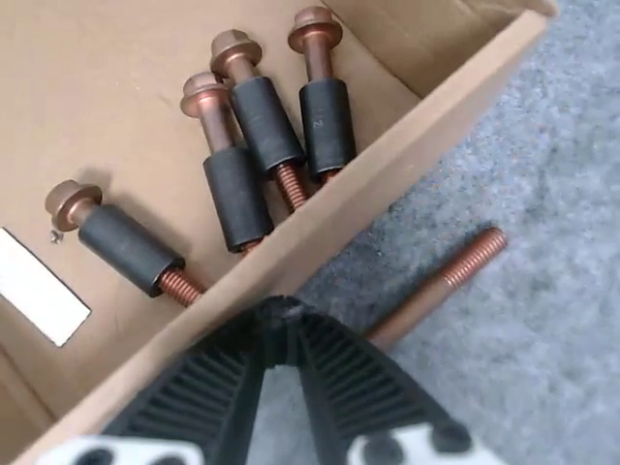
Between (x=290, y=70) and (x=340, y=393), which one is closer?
(x=340, y=393)

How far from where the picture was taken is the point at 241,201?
0.154 m

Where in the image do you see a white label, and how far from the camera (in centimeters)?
(38, 289), 16.9 centimeters

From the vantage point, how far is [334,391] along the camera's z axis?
3.62 inches

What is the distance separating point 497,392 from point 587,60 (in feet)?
0.431

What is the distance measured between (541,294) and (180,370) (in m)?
0.127

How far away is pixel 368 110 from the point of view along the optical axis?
0.566ft

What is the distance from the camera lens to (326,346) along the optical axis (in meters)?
0.108

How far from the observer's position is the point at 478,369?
154 millimetres

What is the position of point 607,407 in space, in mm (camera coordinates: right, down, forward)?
(102, 60, 149)

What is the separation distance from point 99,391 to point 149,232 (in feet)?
0.247

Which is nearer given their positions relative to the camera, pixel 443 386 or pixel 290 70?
pixel 443 386

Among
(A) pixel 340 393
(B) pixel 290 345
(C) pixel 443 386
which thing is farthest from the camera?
(C) pixel 443 386

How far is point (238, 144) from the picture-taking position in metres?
0.168

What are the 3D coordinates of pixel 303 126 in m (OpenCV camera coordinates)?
(-0.002, -0.040, 0.165)

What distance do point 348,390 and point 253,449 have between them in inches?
3.23

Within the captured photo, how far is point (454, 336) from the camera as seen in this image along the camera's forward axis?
0.513ft

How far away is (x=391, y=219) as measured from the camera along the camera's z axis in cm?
16.6

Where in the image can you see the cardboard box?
(407, 166)
